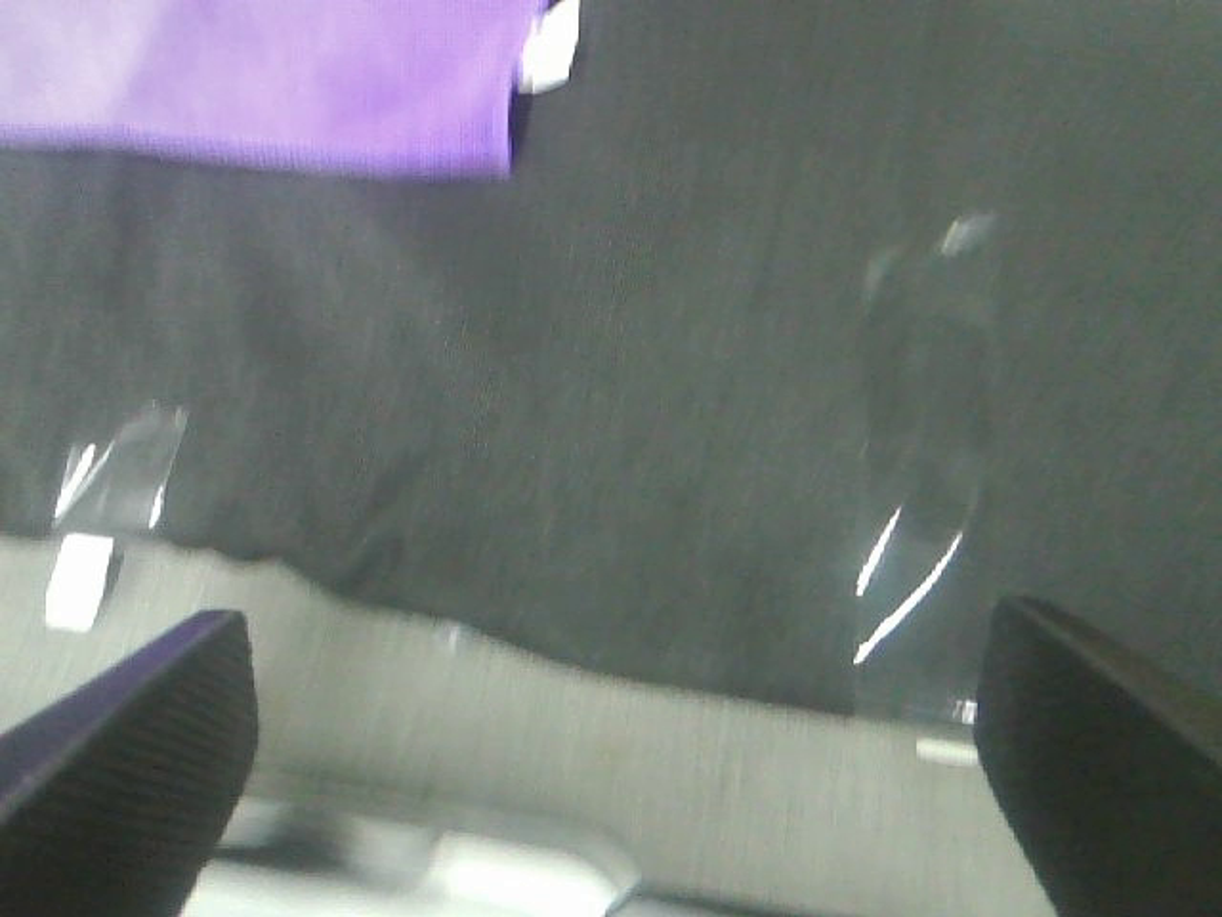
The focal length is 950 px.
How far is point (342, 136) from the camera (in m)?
0.401
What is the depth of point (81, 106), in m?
0.423
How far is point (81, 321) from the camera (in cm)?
38.5
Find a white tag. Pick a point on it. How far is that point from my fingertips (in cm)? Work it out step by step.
Where the fingertips would meet: pixel (613, 674), depth ≈ 12.0 cm
White tag: pixel (548, 48), depth ≈ 40.4 cm
Ahead = object depth - fingertip depth = 40.4 - 12.0 = 28.4 cm
Right of the fingertips ≈ -2.7 cm
Down from the fingertips ≈ -19.0 cm
Total distance = √(ahead² + right² + down²) = √(28.4² + (-2.7)² + (-19.0)²) = 34.3 cm
